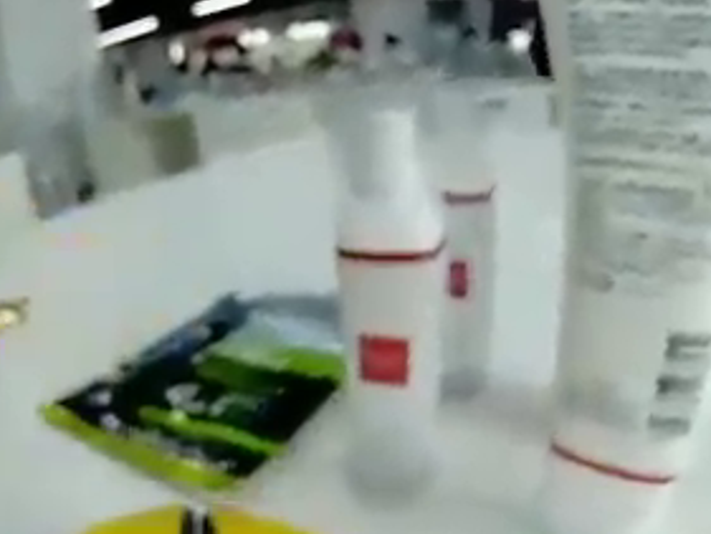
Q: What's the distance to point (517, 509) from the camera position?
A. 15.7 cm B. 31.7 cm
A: A
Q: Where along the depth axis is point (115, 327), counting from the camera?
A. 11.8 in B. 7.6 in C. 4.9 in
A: A
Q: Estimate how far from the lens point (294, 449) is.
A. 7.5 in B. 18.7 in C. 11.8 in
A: A
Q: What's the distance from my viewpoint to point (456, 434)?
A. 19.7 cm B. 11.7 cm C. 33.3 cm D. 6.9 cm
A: A
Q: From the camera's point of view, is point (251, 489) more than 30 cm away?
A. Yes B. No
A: B
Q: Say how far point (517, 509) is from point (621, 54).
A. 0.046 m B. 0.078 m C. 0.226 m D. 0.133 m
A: D
